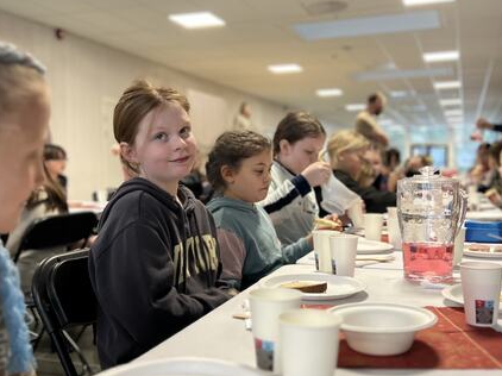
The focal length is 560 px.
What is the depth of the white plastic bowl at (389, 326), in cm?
92.8
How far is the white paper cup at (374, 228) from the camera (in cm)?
204.1
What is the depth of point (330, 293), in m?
1.305
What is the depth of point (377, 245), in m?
1.852
